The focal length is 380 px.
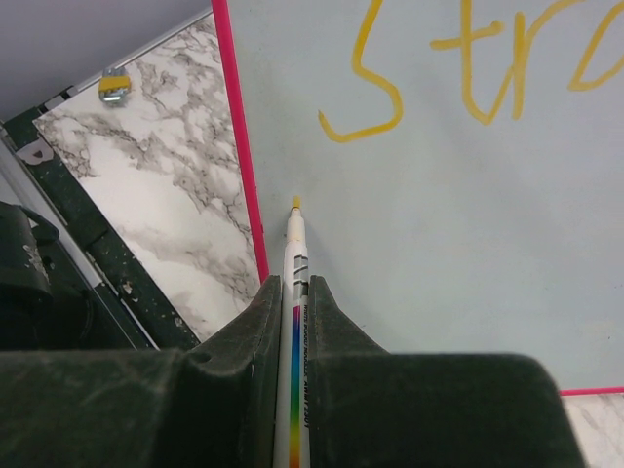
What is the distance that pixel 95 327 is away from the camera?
12.75 inches

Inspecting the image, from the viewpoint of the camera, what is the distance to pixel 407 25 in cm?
14.4

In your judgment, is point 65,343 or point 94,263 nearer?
point 65,343

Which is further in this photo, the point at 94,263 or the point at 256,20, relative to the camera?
the point at 94,263

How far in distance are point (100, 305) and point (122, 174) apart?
0.135m

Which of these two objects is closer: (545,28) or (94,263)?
(545,28)

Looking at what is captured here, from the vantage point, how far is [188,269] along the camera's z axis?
34.2 cm

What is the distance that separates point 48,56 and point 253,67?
0.421m

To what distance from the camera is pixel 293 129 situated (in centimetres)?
16.5

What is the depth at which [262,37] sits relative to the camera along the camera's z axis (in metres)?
0.145

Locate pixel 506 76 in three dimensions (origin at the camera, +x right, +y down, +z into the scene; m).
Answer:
(0.079, -0.066, 0.156)

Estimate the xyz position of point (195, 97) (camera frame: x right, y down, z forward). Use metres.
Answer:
(-0.133, -0.155, 0.425)

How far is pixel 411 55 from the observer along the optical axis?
0.150m

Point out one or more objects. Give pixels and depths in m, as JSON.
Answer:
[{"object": "marker", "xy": [296, 255], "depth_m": 0.155}]

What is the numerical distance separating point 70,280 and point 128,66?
263 millimetres

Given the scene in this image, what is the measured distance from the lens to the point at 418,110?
0.532ft

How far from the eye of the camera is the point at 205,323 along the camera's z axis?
1.057ft

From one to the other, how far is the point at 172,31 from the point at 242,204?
0.281 meters
